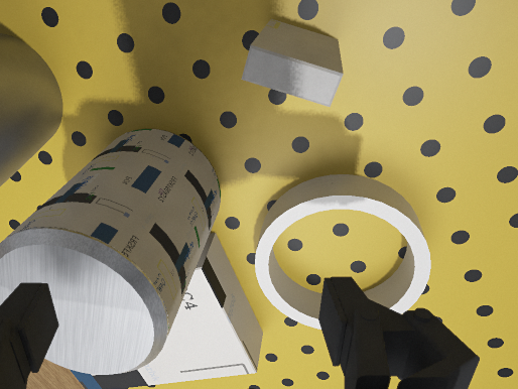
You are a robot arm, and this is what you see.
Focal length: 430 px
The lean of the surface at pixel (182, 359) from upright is 90°.
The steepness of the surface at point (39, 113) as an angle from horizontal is 84°.
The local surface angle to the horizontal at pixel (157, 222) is 90°.
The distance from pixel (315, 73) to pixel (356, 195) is 84 mm.
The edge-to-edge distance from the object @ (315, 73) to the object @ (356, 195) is 56 mm.
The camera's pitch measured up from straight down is 28°.
